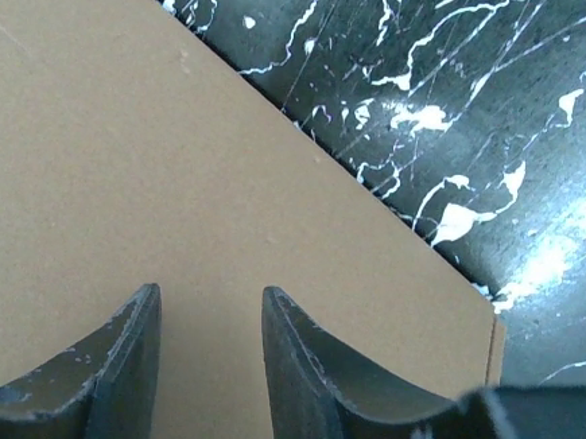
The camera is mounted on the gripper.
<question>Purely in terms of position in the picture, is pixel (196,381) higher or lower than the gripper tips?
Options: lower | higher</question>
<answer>lower</answer>
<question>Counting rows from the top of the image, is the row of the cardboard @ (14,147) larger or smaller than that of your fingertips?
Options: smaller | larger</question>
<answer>smaller</answer>
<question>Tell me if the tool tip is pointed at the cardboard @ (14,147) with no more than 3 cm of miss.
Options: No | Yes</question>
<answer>No</answer>
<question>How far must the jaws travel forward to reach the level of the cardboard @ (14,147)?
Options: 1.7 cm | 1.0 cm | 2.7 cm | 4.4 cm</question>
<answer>2.7 cm</answer>
